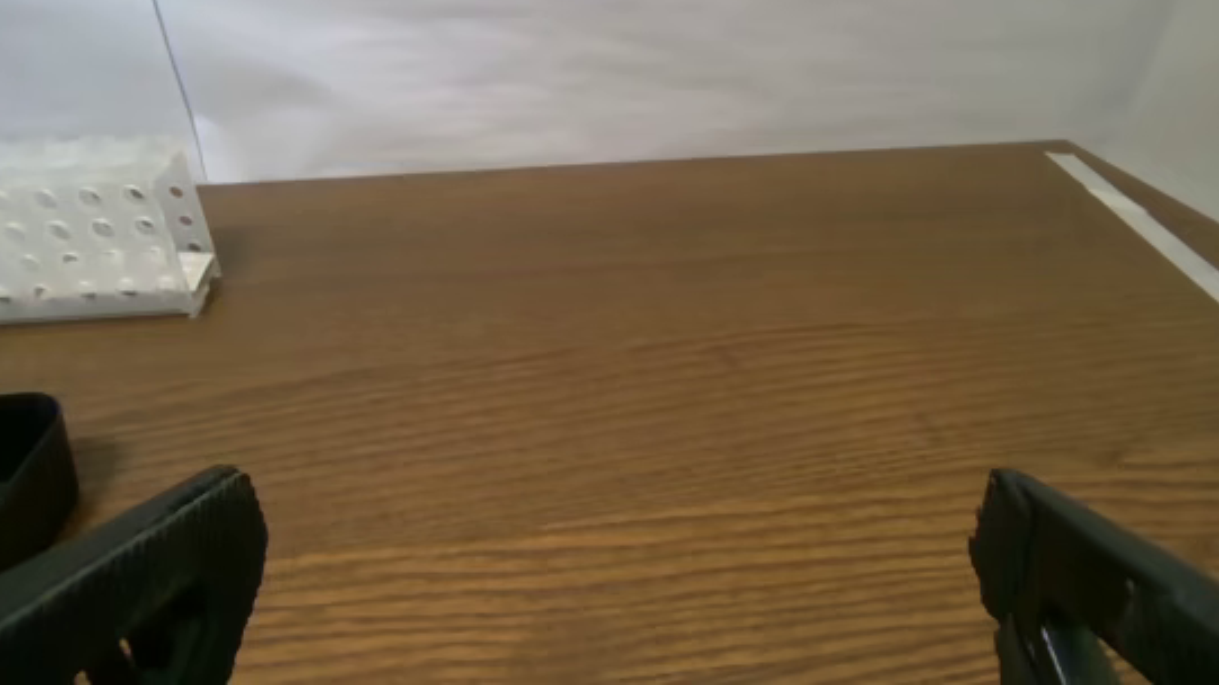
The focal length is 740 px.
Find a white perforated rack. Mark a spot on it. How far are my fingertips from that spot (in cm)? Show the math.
Where the fingertips would meet: pixel (623, 505), depth ≈ 9.8 cm
White perforated rack: pixel (50, 226), depth ≈ 40.1 cm
Ahead = object depth - fingertip depth = 40.1 - 9.8 = 30.3 cm
Right of the fingertips ≈ -31.4 cm
Down from the fingertips ≈ -6.2 cm
Distance = √(ahead² + right² + down²) = √(30.3² + (-31.4)² + (-6.2)²) = 44.1 cm
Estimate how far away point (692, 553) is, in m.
0.302
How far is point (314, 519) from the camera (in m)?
0.313
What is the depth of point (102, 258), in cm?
41.5
